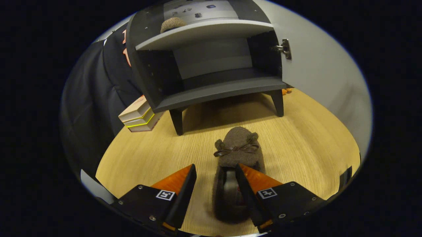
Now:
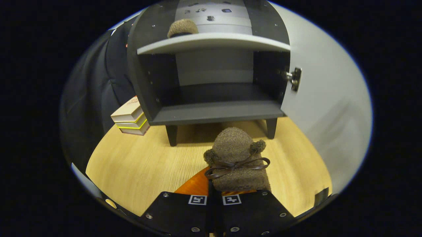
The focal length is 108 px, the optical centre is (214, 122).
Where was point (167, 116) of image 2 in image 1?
[170, 101]
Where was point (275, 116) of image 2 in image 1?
[278, 87]
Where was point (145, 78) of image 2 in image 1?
[146, 69]
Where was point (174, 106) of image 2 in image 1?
[177, 94]
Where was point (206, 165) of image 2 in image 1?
[215, 150]
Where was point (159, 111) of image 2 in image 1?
[163, 100]
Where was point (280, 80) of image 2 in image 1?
[275, 57]
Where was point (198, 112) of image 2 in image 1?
[199, 93]
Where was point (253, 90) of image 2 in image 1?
[253, 71]
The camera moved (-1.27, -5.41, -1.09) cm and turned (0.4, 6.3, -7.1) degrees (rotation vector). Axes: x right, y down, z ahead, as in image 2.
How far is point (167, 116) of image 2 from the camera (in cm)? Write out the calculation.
Match in image 1: (170, 101)
Lens distortion: too large to triangulate
Depth by eye ≈ 24.3 cm
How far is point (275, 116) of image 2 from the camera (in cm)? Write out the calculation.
Match in image 1: (278, 87)
Lens distortion: too large to triangulate
Depth by eye ≈ 23.0 cm
